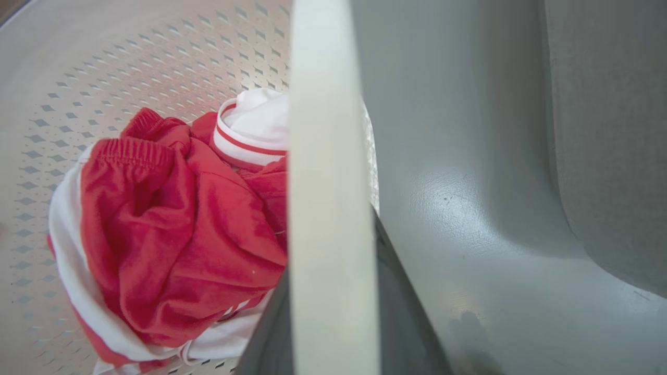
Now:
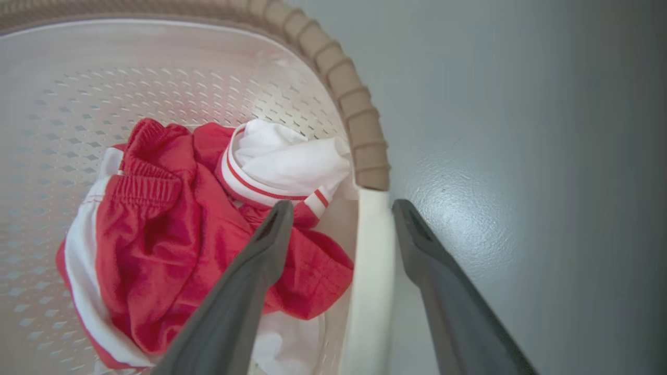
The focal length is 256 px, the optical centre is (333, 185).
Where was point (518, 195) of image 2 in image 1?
[512, 91]
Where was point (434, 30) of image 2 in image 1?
out of view
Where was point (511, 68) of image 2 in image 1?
out of view
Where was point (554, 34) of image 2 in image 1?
out of view
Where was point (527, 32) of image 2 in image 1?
out of view
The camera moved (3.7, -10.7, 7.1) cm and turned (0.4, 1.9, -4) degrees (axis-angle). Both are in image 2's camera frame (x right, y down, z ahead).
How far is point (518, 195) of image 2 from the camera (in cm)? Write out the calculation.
Same point in image 1: (512, 91)
Lens distortion: small
Without the rotation = (512, 91) rotated by (-0.4, -1.9, 4) degrees = (505, 107)
Parallax in y = 107 - 195 = -88 px
Pixels from centre = 107 - 185 = -78 px
Depth = (focal length × move down - pixels from centre × move ahead) / parallax = (256 × (-10.7) - (-78) × 7.1) / (-88) = (-2739.2 - (-553.8)) / (-88) = -2185.4 / (-88) = 24.8 cm
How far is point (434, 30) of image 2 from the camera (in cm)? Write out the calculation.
Same point in image 1: out of view, so can't triangulate
Estimated depth ≈ 28.6 cm
